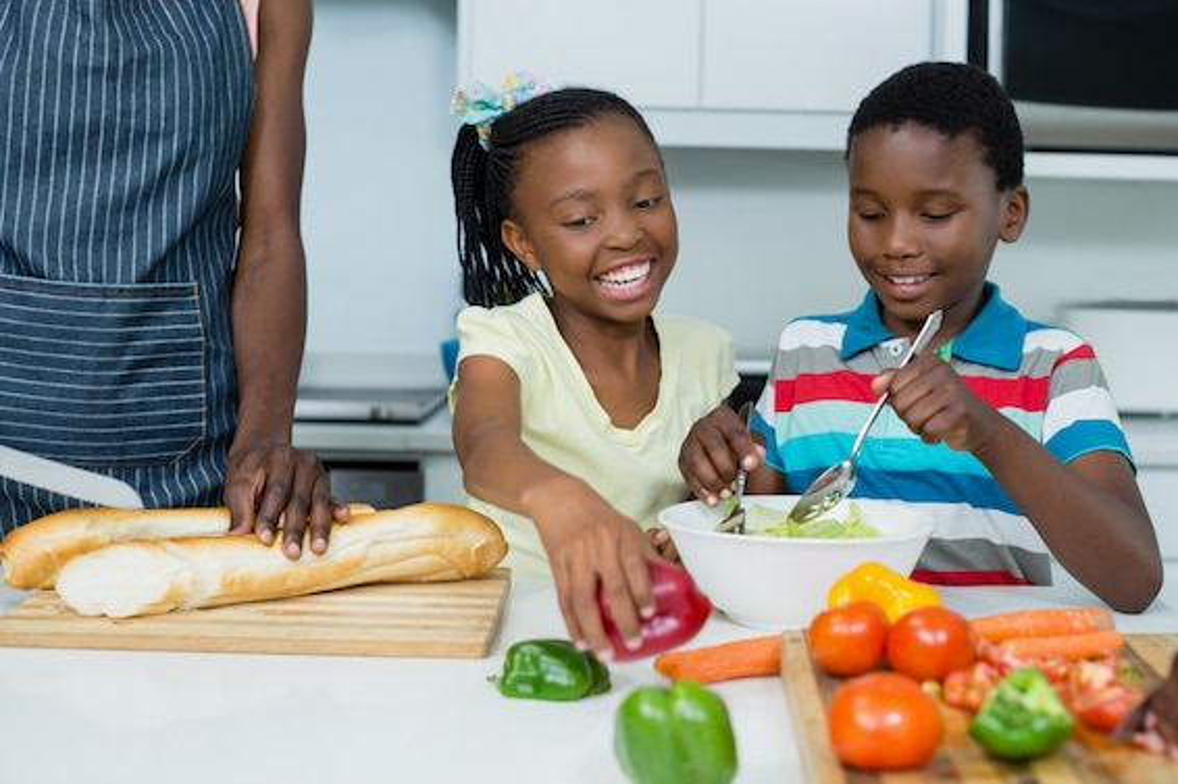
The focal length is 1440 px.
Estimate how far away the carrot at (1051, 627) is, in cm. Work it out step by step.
Opposite edges: (973, 631), (1111, 614)
True size ≈ 9.8 cm
Size in the image = √((1111 - 973)² + (631 - 614)²) = 139 px
Distance = focal length × true size / size in the image = 1440 × 9.8 / 139 = 101.5 cm
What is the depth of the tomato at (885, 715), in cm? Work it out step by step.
Opposite edges: (827, 721), (944, 722)
True size ≈ 6.2 cm
Size in the image = √((944 - 827)² + (722 - 721)²) = 117 px
Distance = focal length × true size / size in the image = 1440 × 6.2 / 117 = 76.3 cm
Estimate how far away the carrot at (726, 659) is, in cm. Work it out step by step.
Opposite edges: (654, 667), (781, 649)
True size ≈ 9.0 cm
Size in the image = √((781 - 654)² + (667 - 649)²) = 128 px
Distance = focal length × true size / size in the image = 1440 × 9.0 / 128 = 101.2 cm
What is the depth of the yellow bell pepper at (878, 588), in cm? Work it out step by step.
Opposite edges: (836, 580), (942, 606)
True size ≈ 7.6 cm
Size in the image = √((942 - 836)² + (606 - 580)²) = 109 px
Distance = focal length × true size / size in the image = 1440 × 7.6 / 109 = 100.4 cm
